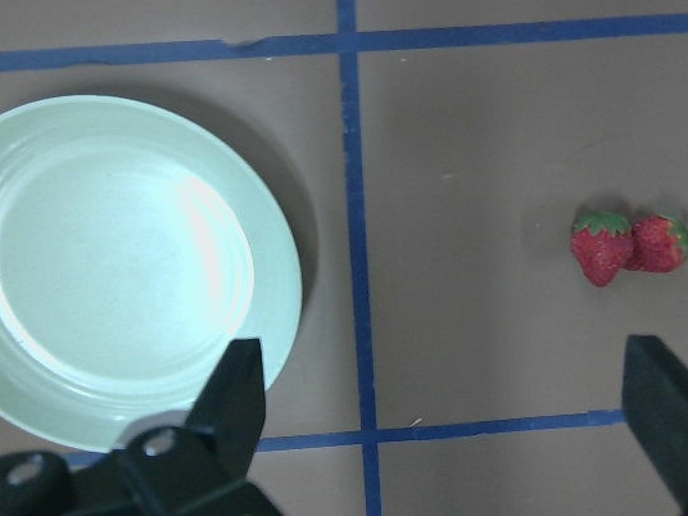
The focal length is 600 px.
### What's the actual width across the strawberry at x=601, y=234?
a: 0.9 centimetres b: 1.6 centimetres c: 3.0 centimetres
c

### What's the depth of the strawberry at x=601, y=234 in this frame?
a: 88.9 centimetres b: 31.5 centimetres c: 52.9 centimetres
b

